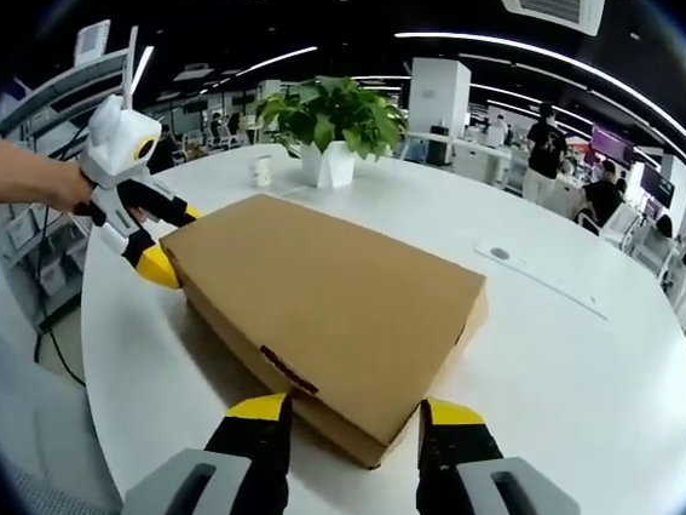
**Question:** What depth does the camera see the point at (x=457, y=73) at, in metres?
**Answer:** 3.832

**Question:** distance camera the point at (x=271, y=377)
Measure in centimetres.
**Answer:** 12.5

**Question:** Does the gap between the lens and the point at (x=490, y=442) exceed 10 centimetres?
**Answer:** nope

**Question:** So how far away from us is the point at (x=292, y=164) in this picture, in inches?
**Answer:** 37.2

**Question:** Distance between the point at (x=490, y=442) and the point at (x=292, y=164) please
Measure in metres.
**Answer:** 1.016

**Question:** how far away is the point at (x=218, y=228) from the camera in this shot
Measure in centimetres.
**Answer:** 23.7

